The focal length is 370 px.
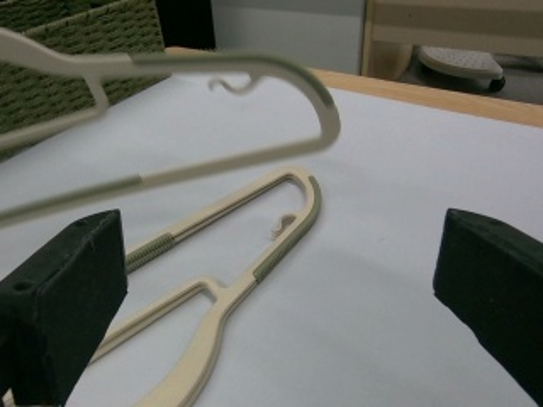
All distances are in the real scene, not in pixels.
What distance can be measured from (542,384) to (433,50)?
1949 millimetres

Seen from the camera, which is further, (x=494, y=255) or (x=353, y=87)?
(x=353, y=87)

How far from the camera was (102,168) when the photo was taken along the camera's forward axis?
1.250 feet

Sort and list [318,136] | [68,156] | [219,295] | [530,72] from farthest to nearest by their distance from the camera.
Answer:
[530,72] → [68,156] → [318,136] → [219,295]

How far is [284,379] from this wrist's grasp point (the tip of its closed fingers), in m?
0.128

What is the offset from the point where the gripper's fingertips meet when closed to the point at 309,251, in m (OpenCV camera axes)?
(0.027, 0.027, 0.163)

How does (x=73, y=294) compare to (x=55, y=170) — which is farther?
(x=55, y=170)

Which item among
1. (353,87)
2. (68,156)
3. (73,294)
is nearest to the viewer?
(73,294)

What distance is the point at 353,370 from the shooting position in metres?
0.207

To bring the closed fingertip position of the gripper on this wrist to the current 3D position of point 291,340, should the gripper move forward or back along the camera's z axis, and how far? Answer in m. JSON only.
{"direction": "forward", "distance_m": 0.110}

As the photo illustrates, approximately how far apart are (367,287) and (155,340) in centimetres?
14.1

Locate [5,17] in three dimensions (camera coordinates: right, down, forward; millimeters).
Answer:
(-427, -300, 561)

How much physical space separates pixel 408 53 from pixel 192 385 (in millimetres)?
1955

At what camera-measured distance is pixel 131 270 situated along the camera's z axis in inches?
10.63

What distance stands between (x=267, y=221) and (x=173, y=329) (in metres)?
0.114

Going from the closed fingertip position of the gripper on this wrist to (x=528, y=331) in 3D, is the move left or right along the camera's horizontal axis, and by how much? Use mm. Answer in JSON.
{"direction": "right", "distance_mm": 49}

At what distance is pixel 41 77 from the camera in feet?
1.359

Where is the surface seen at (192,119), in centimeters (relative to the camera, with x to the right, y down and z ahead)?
(-9.8, -10.4, 45.0)

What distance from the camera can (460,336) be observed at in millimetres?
219

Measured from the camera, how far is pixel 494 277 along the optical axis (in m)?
0.083

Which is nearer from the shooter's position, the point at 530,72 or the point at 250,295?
the point at 250,295

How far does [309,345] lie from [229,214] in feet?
0.436

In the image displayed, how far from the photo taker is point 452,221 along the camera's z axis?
9.4cm

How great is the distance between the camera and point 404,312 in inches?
9.14

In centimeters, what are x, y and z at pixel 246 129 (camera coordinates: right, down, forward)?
(-2.9, -8.4, 42.0)

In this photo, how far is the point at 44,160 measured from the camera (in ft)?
1.323

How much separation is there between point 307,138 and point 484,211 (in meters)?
0.174
